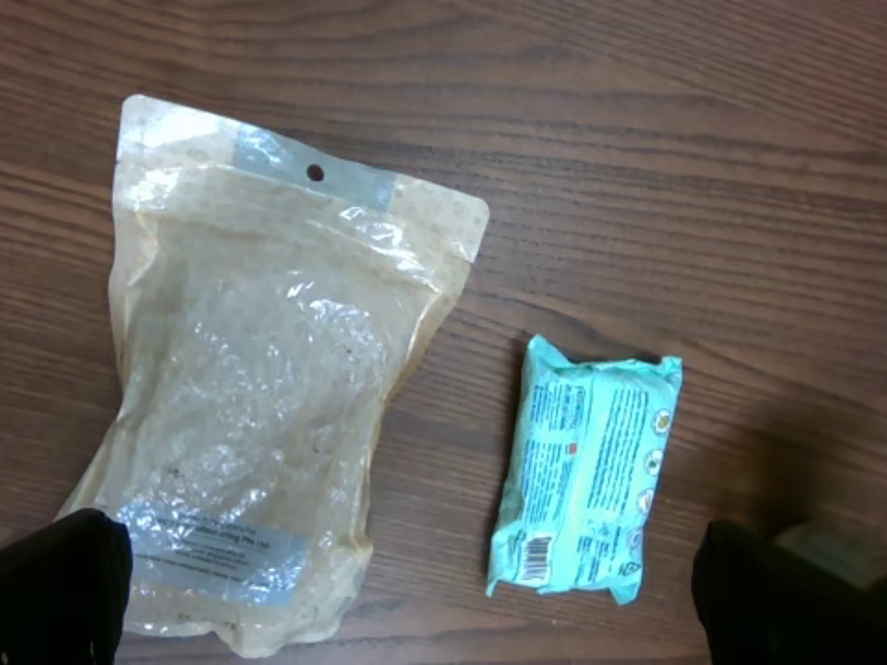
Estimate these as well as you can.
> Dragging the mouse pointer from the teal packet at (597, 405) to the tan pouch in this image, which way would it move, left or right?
left
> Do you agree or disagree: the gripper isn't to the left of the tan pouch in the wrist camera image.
agree
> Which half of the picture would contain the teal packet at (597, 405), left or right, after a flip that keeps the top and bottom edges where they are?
left
